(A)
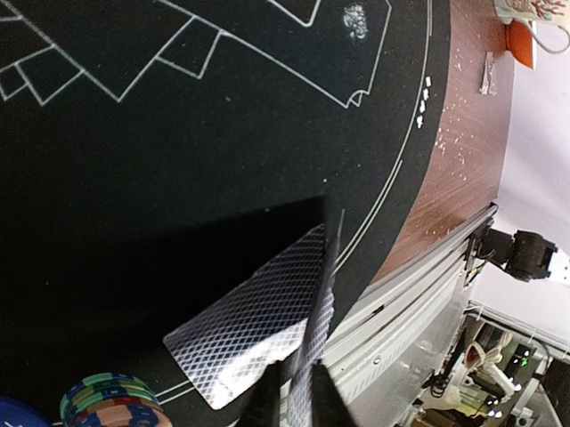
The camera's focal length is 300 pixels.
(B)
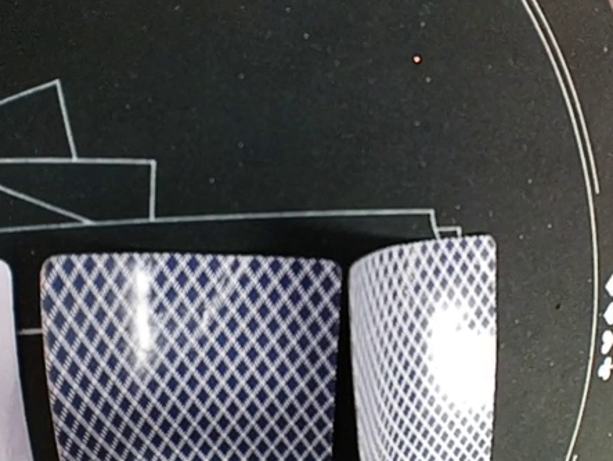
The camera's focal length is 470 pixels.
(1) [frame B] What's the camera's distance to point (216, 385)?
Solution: Approx. 0.090 metres.
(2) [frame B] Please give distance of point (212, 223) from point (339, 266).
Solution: Approx. 0.029 metres.
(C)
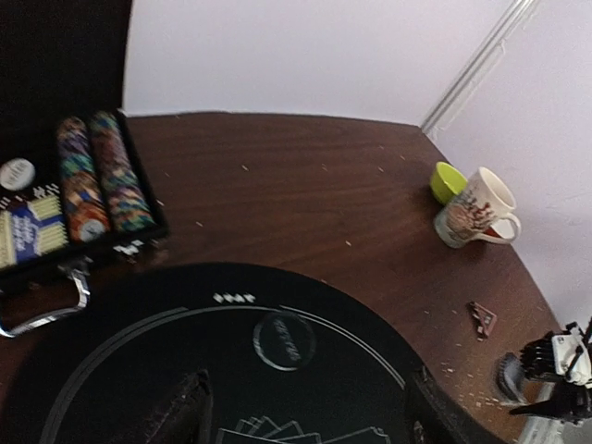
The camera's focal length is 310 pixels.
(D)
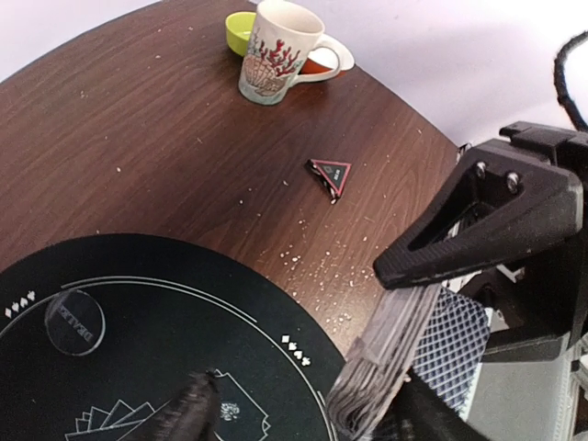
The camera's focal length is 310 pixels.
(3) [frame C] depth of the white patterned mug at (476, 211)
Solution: Approx. 0.464 metres.
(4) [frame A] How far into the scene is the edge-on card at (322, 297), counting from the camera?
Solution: Approx. 0.116 metres.
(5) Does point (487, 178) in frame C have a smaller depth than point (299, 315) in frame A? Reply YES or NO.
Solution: NO.
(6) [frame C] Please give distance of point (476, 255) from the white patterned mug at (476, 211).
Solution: Approx. 0.143 metres.
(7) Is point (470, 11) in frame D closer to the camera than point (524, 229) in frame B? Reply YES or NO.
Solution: NO.
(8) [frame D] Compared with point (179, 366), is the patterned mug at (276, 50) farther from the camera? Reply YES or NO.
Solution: YES.
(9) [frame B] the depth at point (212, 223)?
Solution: Approx. 0.093 metres.
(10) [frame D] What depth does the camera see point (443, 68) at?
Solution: Approx. 0.556 metres.
